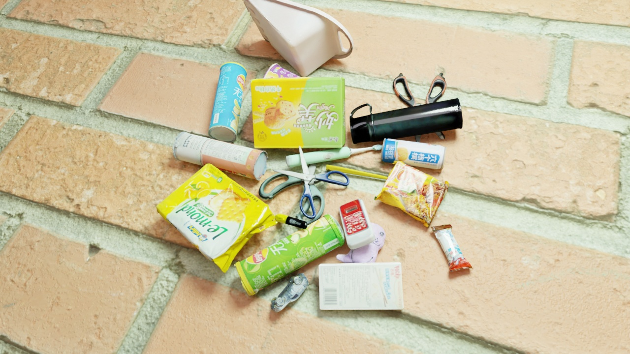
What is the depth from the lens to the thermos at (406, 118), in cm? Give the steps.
Edges: (350, 125), (461, 113)
Actual span across the view ≈ 25.2 cm
Span in pixels = √((461 - 350)² + (125 - 113)²) = 112 px
Focal length ≈ 450 px
Distance from the camera = focal length · actual span / span in pixels = 450 · 25.2 / 112 = 101.2 cm
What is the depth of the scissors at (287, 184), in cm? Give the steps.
Edges: (258, 194), (322, 194)
Actual span across the view ≈ 14.1 cm
Span in pixels = 322 - 258 = 64 px
Distance from the camera = focal length · actual span / span in pixels = 450 · 14.1 / 64 = 99.1 cm
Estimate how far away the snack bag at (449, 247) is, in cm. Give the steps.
Edges: (439, 225), (461, 269)
Actual span across the view ≈ 9.7 cm
Span in pixels = √((461 - 439)² + (269 - 225)²) = 49 px
Distance from the camera = focal length · actual span / span in pixels = 450 · 9.7 / 49 = 89.1 cm
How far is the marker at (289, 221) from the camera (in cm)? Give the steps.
Edges: (275, 216), (307, 225)
Actual span across the view ≈ 6.9 cm
Span in pixels = √((307 - 275)² + (225 - 216)²) = 33 px
Distance from the camera = focal length · actual span / span in pixels = 450 · 6.9 / 33 = 94.1 cm
